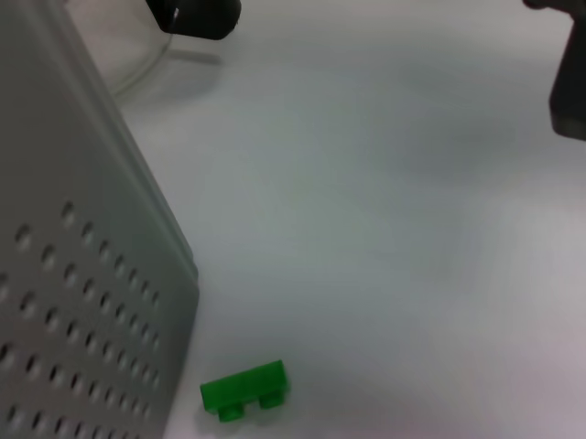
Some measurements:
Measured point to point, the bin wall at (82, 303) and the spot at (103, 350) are 0.9 inches apart.
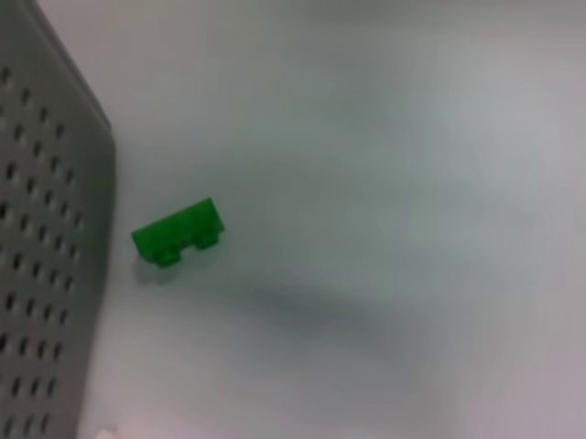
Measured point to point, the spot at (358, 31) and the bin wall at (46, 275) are 6.2 inches apart.
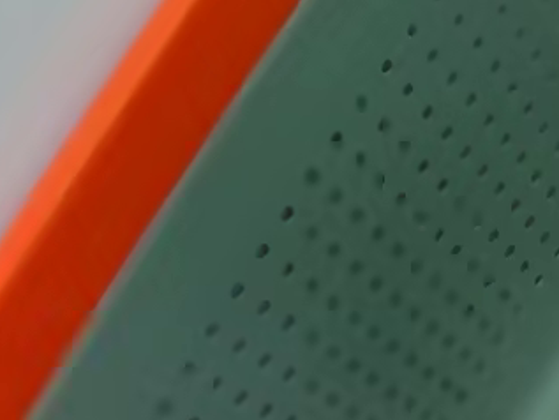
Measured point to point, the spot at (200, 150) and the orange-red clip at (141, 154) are 0.5 inches apart.
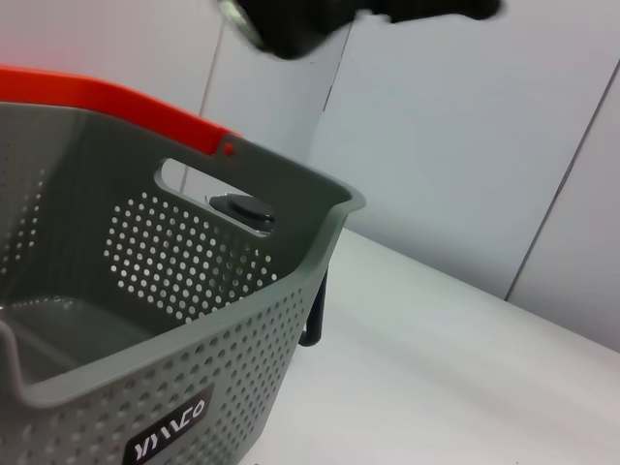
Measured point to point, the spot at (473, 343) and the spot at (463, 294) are 6.5 inches apart.
